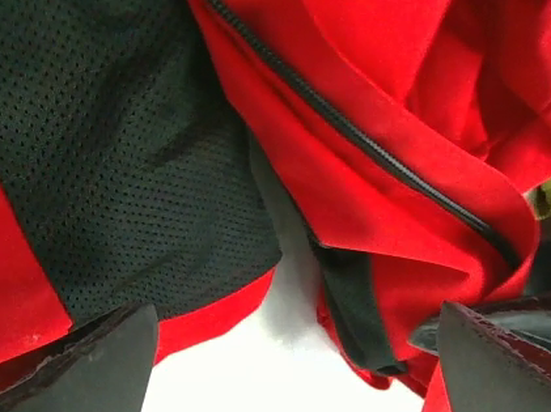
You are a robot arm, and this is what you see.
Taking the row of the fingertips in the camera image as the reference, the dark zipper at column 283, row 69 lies above it.
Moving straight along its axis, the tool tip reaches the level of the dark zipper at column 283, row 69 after 0.046m.
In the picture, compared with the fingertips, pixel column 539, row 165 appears higher.
